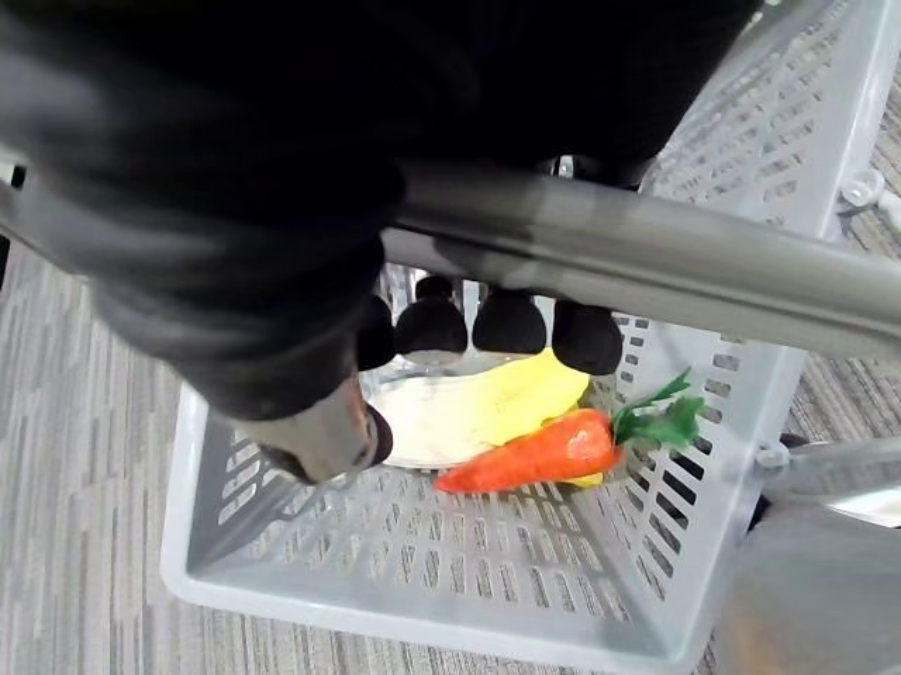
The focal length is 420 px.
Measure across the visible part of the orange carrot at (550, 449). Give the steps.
True size ~ 13.8 cm
Edge pixels: (441, 475), (611, 435)
Size in pixels = sqrt((611 - 441)**2 + (475 - 435)**2) = 175 px
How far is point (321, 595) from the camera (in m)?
0.239
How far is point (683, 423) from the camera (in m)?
0.245
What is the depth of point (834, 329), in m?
0.085
